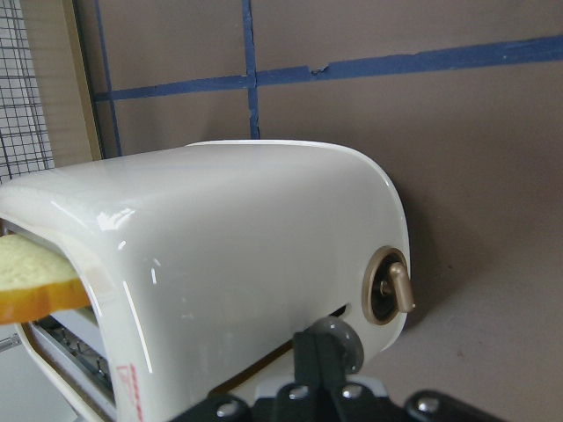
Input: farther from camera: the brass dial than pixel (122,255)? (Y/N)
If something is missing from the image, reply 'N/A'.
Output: Y
